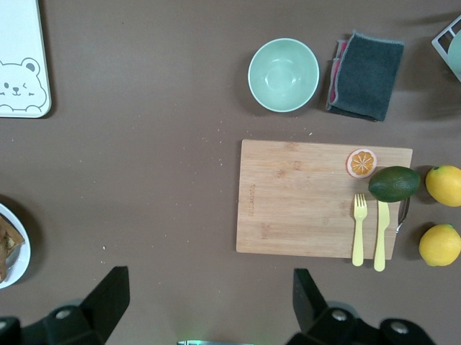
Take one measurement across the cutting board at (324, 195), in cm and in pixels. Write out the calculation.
Physical size ≈ 23.6 cm
Edge pixels: (321, 256), (327, 144)
Apparent size = √((327 - 321)² + (256 - 144)²) = 112 px
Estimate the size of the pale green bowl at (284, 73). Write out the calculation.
Physical size ≈ 11.9 cm
Edge pixels: (283, 38), (283, 111)
Apparent size = 111 - 38 = 73 px
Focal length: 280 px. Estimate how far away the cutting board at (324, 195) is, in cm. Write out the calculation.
Distance from the camera = focal length · physical size / apparent size = 280 · 23.6 / 112 = 59.0 cm
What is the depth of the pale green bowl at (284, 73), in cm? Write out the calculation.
Distance from the camera = focal length · physical size / apparent size = 280 · 11.9 / 73 = 45.6 cm
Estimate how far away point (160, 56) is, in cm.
52.0
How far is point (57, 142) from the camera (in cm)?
56.4
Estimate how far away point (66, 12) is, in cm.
50.9
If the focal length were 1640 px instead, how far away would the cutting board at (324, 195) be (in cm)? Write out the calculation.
Distance from the camera = focal length · physical size / apparent size = 1640 · 23.6 / 112 = 345.6 cm
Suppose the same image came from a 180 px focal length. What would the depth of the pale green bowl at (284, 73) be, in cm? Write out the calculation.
Distance from the camera = focal length · physical size / apparent size = 180 · 11.9 / 73 = 29.3 cm
